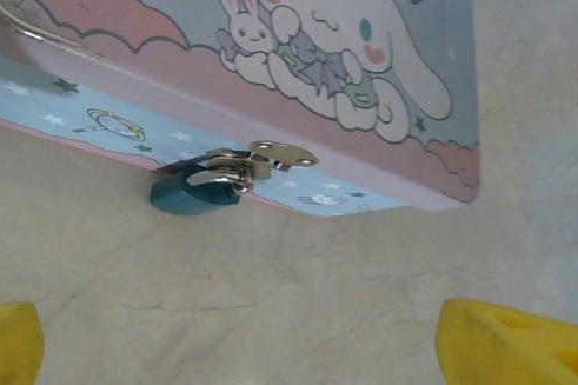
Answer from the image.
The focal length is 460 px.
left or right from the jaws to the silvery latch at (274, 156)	Right
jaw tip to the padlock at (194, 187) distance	2.7 inches
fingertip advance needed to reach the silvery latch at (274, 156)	2.0 inches
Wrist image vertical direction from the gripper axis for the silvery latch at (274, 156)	Up
